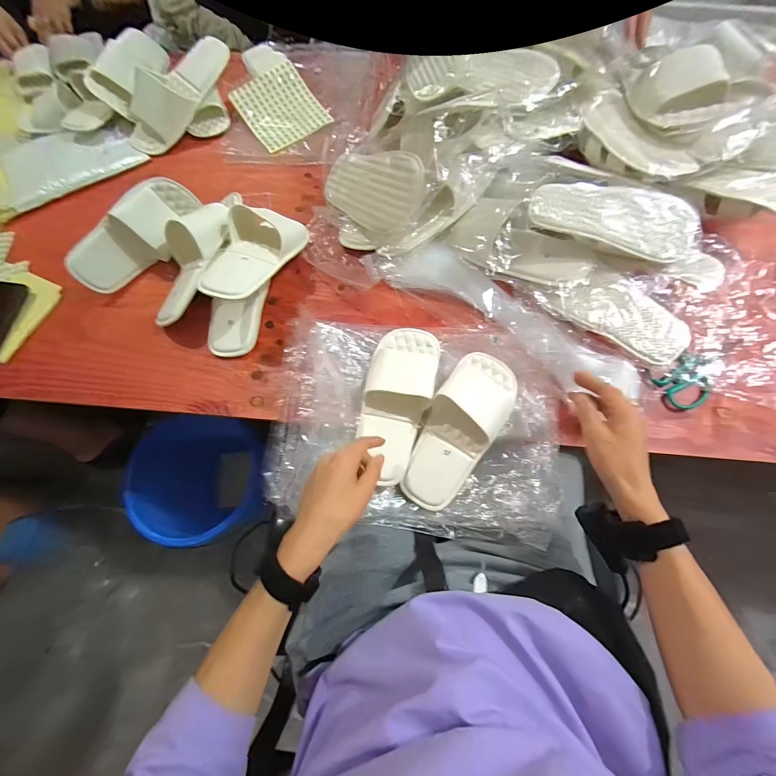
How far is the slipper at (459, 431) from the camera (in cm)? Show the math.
Opposite edges: (502, 361), (410, 500)
Actual size across the view ≈ 23.0 cm
Size in pixels = √((502 - 410)² + (500 - 361)²) = 167 px
Focal length ≈ 340 px
Distance from the camera = focal length · actual size / size in pixels = 340 · 23.0 / 167 = 46.8 cm
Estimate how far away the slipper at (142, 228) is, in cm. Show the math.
Opposite edges: (185, 187), (89, 289)
Actual size across the view ≈ 23.7 cm
Size in pixels = √((185 - 89)² + (289 - 187)²) = 140 px
Distance from the camera = focal length · actual size / size in pixels = 340 · 23.7 / 140 = 57.6 cm
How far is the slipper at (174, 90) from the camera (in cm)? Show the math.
Opposite edges: (213, 37), (137, 150)
Actual size across the view ≈ 27.6 cm
Size in pixels = √((213 - 137)² + (150 - 37)²) = 136 px
Distance from the camera = focal length · actual size / size in pixels = 340 · 27.6 / 136 = 69.0 cm
